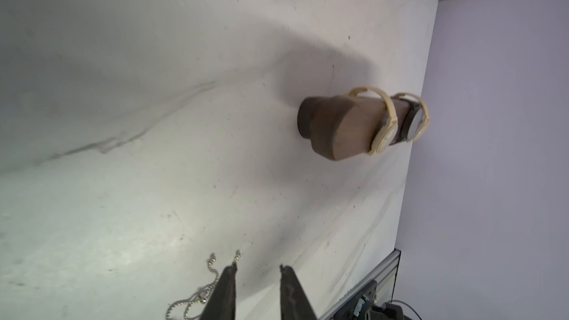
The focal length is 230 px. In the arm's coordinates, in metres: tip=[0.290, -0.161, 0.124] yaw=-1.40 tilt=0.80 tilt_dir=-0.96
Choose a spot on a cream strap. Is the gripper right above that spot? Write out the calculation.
Cream strap: pixel (424, 121)
Spot straight below the gripper: (165, 205)
Error right in the picture ~ 0.307 m
Error up in the picture ~ 0.054 m
Picture right, in the arm's axes = (cos(yaw), sin(yaw)) = (cos(-1.40), sin(-1.40)) = (0.170, -0.985)
Picture up, in the arm's axes = (-sin(yaw), cos(yaw)) = (0.985, 0.170)
Move = error right * picture right + error up * picture up = 0.307 * (0.170, -0.985) + 0.054 * (0.985, 0.170) = (0.105, -0.293) m
Goal = tip + move = (0.290, -0.161) + (0.105, -0.293) = (0.395, -0.454) m
Length of the move = sqrt(0.105**2 + (-0.293)**2) = 0.311 m
Lined up (within 0.02 m)? 0.311 >= 0.02, so no
